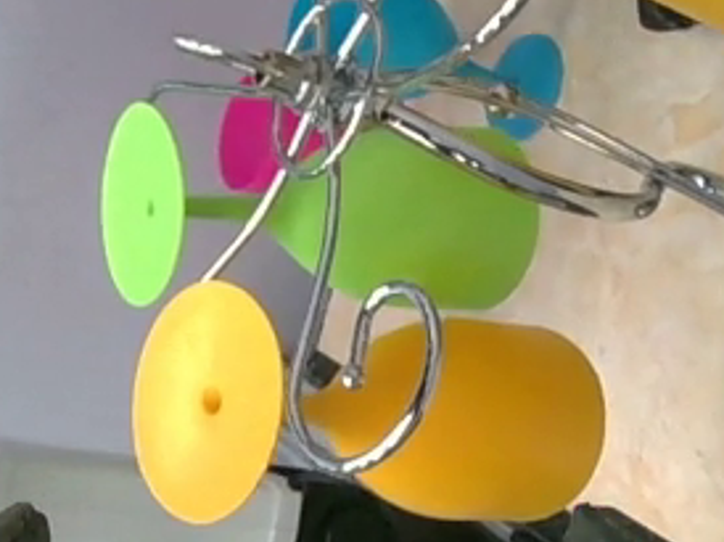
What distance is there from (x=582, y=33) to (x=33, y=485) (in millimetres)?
442

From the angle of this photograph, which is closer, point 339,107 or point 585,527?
point 585,527

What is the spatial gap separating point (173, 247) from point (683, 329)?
0.329 metres

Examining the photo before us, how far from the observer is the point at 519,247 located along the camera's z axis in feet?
1.487

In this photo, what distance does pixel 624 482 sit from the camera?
0.599 m

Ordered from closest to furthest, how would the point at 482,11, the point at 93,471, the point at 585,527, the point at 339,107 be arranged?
the point at 585,527 < the point at 339,107 < the point at 93,471 < the point at 482,11

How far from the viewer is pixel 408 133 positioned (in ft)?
1.048

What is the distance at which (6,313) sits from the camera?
0.824m

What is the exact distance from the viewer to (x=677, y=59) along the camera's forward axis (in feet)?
2.042

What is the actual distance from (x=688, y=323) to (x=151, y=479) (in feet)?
1.170

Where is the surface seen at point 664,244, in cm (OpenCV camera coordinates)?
(17.4, -1.4, 60.6)

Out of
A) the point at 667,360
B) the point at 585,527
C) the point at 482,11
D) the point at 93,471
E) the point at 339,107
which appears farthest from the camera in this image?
the point at 482,11

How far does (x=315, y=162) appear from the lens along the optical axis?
32.4 centimetres

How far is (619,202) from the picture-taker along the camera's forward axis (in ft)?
1.131

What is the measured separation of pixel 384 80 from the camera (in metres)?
0.313

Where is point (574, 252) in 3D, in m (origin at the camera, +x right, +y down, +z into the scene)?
(0.135, -0.011, 0.666)

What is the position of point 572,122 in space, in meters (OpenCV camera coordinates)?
(0.080, -0.056, 0.407)

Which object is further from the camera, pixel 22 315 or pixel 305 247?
pixel 22 315

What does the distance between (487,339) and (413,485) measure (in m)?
0.062

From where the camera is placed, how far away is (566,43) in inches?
27.65

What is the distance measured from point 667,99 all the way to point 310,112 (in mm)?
370

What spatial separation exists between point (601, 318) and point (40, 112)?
0.449 meters

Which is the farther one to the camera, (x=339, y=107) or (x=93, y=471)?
(x=93, y=471)
